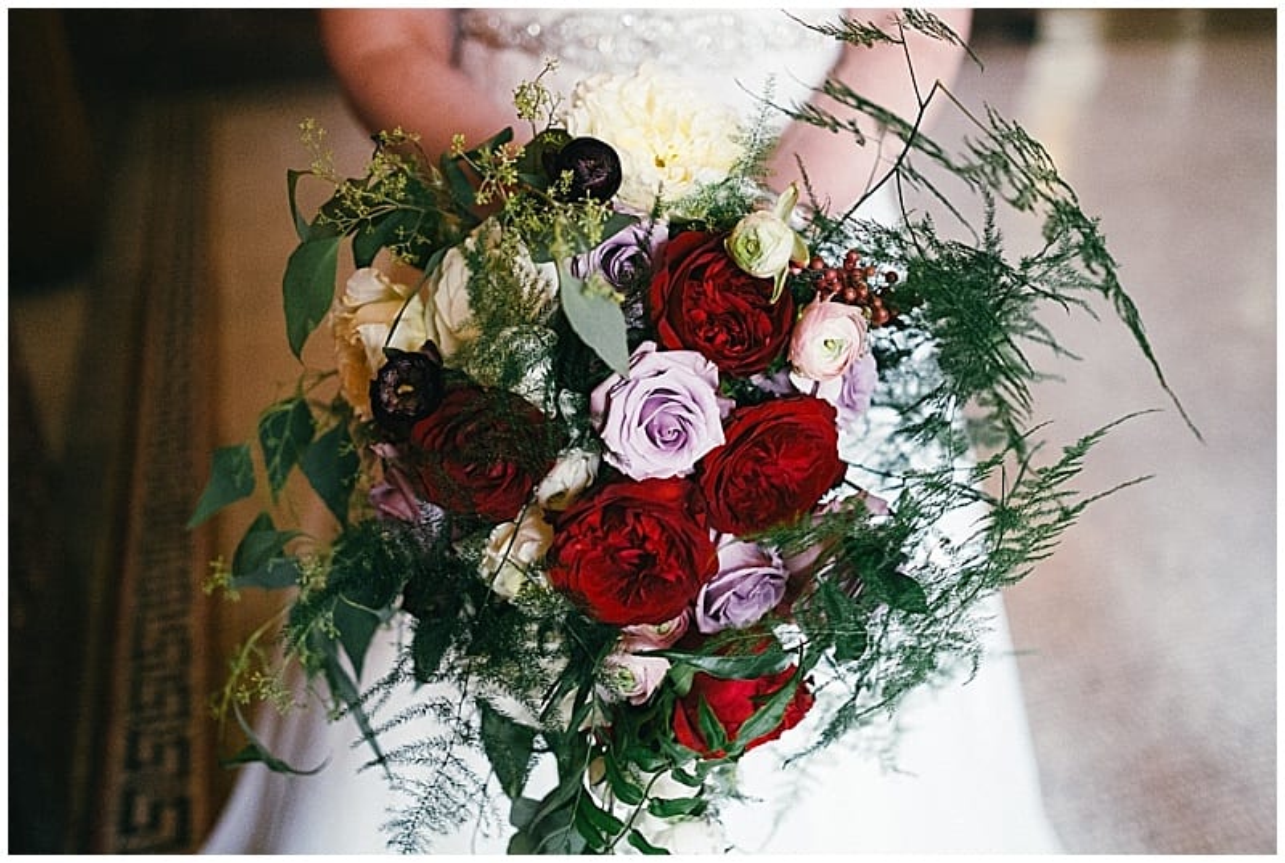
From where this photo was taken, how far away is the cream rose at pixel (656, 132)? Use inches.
Approximately 35.1 inches.
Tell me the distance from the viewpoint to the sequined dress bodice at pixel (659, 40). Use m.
Approximately 1.322 meters.
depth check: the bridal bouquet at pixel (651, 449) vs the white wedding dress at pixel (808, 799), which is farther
The white wedding dress.
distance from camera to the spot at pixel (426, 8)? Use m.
Approximately 1.269 meters.
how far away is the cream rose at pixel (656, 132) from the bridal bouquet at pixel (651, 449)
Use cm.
Approximately 16.4 centimeters.
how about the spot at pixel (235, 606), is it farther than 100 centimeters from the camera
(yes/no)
Yes.
